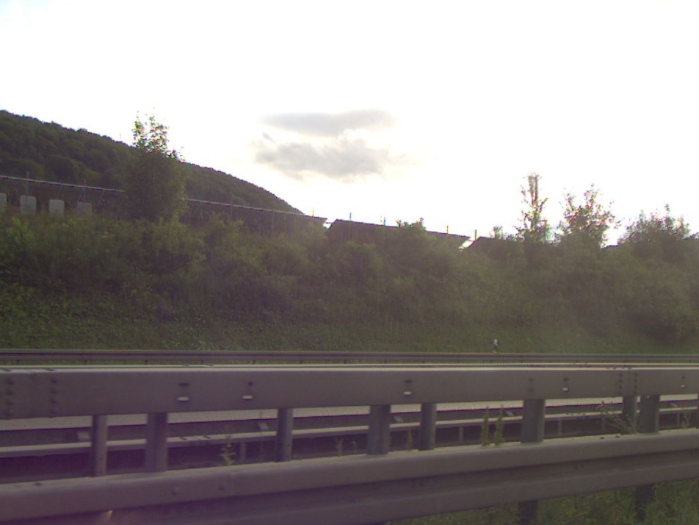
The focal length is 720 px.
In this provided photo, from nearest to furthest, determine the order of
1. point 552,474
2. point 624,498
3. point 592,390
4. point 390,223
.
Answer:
point 552,474 → point 592,390 → point 624,498 → point 390,223

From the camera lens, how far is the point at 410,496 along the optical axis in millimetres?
3697

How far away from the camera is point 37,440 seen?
4.26 meters

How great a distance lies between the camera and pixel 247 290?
101ft

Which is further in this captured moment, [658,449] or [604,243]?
[604,243]

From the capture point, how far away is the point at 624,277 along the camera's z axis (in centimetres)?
4606

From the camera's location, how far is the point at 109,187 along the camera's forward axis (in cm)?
3394

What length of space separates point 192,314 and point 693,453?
24.7 meters

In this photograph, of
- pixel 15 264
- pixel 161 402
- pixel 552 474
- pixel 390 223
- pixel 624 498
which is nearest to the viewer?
pixel 161 402

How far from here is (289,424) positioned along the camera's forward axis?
5077 mm

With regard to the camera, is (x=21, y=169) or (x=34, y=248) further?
(x=21, y=169)

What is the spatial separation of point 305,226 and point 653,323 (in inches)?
1005

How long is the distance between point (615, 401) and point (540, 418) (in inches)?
39.4

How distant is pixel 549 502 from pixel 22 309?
22880 mm

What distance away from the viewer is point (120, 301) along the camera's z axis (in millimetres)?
26915

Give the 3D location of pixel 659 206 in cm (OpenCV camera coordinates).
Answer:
(2357, -397, 5978)

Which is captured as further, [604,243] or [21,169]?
[604,243]

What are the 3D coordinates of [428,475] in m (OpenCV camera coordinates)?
(0.41, 1.07, 3.81)

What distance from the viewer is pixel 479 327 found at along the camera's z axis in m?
38.0

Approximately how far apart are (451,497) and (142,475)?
1756mm

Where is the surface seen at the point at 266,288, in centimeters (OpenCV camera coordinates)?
(-363, 108, 3123)

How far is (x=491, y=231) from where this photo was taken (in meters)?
48.0

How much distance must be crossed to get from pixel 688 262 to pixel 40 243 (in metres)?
47.2
